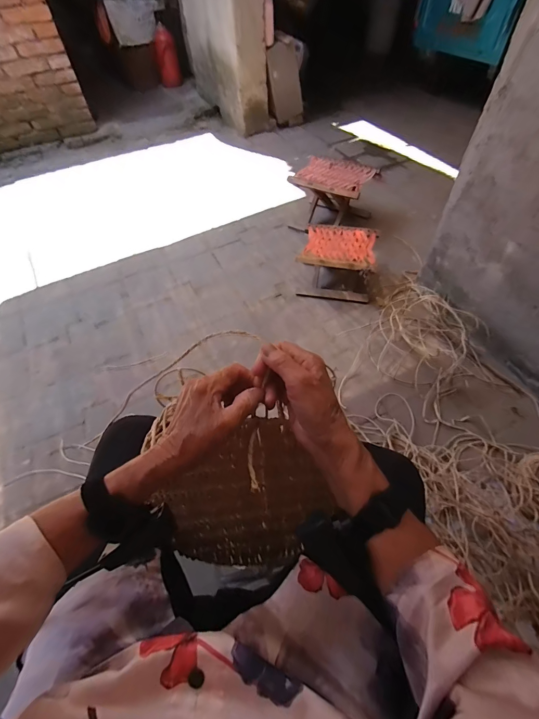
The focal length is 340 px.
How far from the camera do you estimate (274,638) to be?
354 millimetres

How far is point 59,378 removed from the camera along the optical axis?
1.174 m

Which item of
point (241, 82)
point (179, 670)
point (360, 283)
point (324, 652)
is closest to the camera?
point (179, 670)

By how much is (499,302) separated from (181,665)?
119.6 centimetres

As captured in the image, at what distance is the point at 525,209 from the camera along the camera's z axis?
89.0 centimetres

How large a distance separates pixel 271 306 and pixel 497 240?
2.490ft

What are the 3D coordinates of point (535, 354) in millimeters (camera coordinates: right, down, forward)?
(810, -16, 1026)

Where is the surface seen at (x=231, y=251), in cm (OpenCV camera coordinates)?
(-17.7, -49.9, 155.0)

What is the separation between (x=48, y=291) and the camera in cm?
143.8

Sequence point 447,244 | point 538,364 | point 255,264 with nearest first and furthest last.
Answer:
1. point 538,364
2. point 447,244
3. point 255,264

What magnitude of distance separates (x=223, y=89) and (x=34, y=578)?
8.945 feet

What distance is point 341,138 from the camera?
2.317m

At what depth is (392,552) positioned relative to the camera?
283 millimetres

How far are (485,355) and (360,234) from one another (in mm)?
620

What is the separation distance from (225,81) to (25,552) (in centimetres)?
265.4

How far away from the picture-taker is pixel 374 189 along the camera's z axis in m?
1.833

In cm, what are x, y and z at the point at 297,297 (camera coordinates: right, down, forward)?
(11.3, -25.4, 136.8)

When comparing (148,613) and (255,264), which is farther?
(255,264)

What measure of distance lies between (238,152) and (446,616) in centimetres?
252.7

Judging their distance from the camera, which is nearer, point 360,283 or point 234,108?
point 360,283

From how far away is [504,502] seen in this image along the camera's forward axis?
85.6cm

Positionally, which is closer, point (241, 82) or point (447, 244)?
point (447, 244)

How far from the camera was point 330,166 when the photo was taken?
153.2cm
